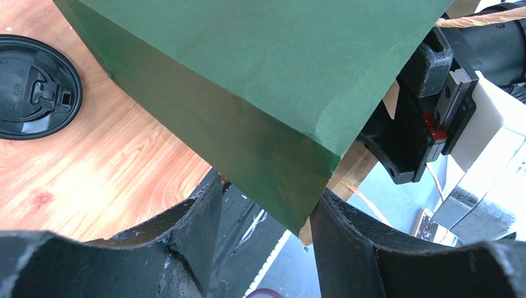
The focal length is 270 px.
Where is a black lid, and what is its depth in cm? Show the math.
Pixel: (41, 87)
Edge pixels: (41, 42), (41, 136)
Size in pixels = 136 - 42 = 94 px
True size ≈ 8.7 cm
Depth = focal length · true size / size in pixels = 270 · 8.7 / 94 = 25.0 cm
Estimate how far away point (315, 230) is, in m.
0.124
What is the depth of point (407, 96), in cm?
17.2
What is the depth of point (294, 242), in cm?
41.7
